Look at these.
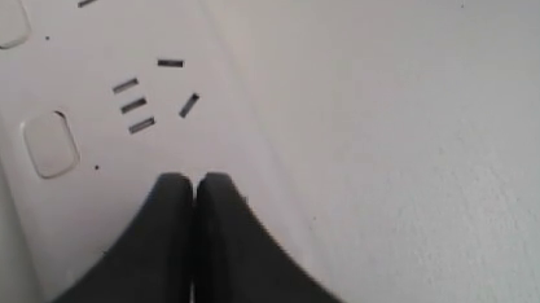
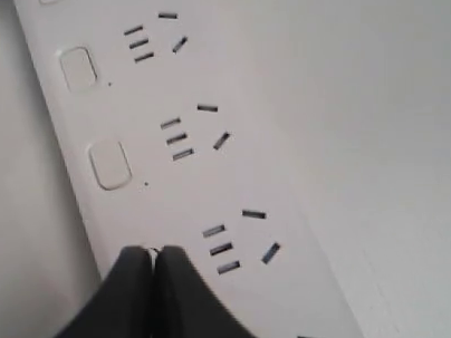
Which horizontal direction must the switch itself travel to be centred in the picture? right
